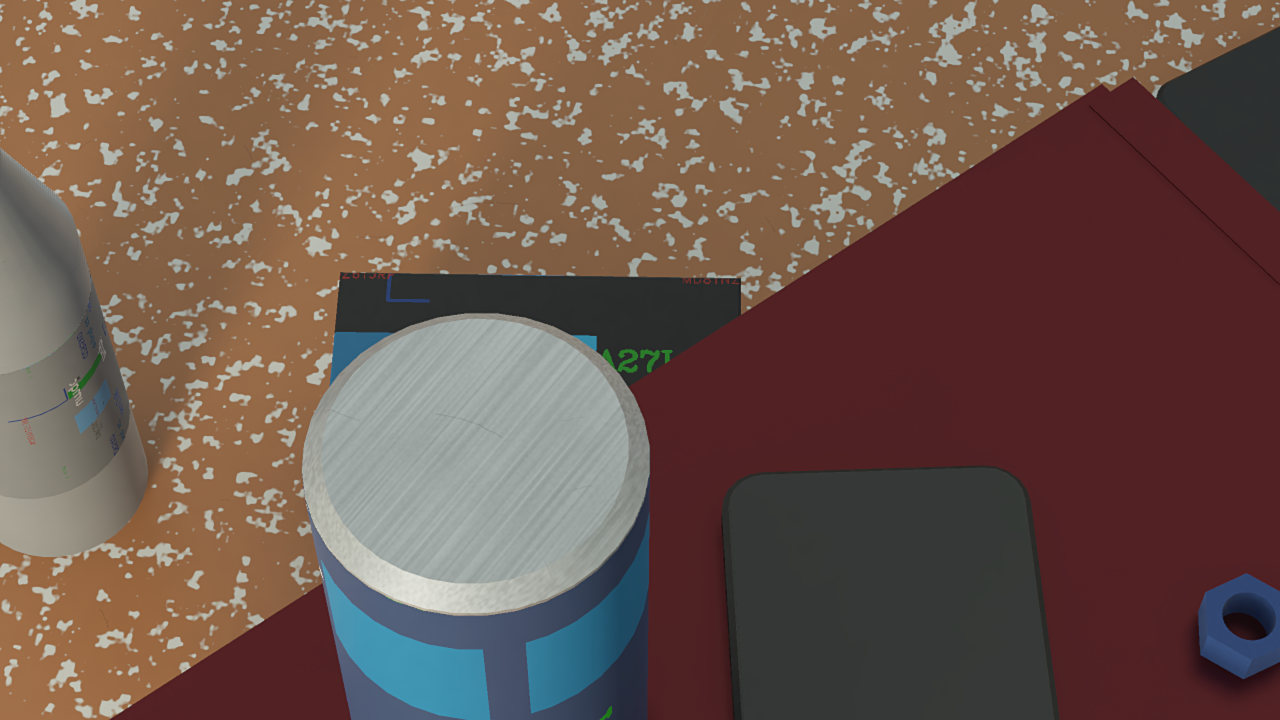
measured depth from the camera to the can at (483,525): 0.495 metres.
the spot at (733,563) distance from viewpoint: 0.620 metres.
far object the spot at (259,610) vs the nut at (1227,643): The spot at (259,610).
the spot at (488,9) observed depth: 1.032 metres.
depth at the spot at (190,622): 0.891 metres.
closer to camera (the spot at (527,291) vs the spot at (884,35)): The spot at (527,291).
